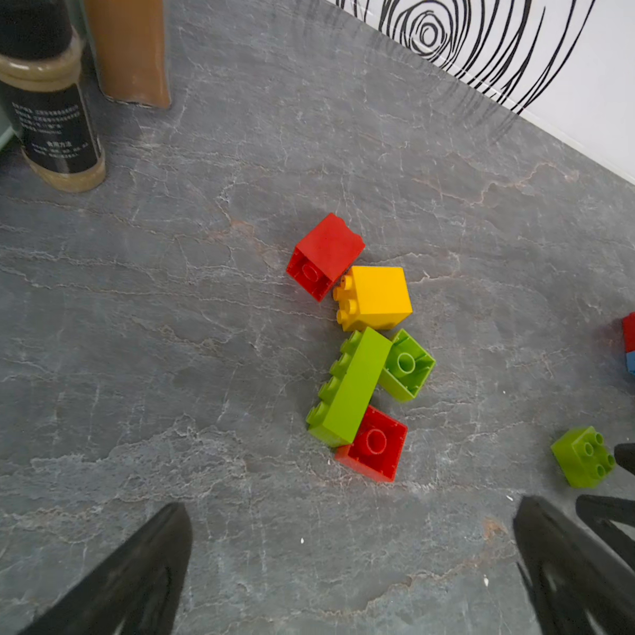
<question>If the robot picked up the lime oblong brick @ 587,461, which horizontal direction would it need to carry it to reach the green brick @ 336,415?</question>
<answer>left</answer>
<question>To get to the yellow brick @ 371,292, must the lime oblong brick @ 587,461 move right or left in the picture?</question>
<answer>left</answer>
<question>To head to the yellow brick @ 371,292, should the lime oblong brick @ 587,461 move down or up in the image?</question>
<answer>up</answer>
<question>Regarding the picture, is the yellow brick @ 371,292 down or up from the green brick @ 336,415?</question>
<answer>up</answer>
